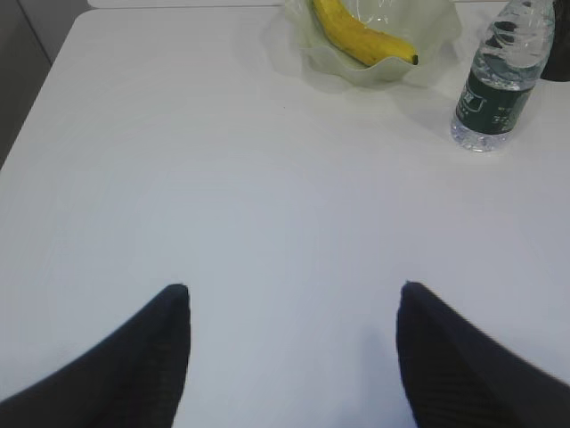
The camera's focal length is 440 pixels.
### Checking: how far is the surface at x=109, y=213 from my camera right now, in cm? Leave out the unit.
41.6

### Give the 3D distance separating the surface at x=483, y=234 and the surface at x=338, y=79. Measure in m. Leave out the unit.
0.252

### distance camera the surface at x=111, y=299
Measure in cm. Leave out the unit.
36.2

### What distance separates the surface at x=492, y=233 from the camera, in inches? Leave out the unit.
15.7

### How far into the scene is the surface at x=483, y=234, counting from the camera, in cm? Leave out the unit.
39.7

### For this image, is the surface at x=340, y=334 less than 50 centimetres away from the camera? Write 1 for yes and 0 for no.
1

